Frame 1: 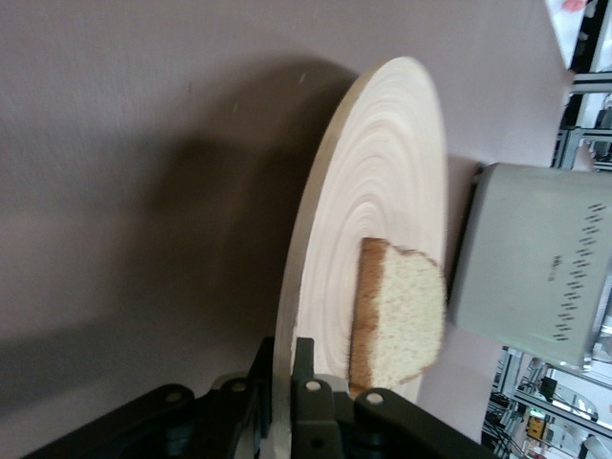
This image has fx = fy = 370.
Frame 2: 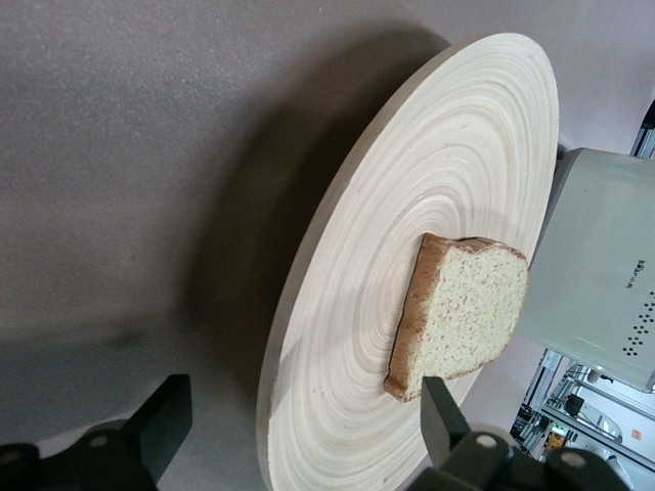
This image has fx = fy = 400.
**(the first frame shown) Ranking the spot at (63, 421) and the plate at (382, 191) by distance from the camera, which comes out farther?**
plate at (382, 191)

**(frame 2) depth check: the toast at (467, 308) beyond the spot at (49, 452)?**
yes

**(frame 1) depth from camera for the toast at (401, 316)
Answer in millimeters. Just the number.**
279

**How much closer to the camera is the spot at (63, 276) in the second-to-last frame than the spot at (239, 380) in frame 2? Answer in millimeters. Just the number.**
49

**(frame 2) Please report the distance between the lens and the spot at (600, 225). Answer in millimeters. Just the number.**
432

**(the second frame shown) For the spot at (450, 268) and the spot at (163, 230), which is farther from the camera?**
spot at (450, 268)

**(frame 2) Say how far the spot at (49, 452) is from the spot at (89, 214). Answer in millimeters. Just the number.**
83

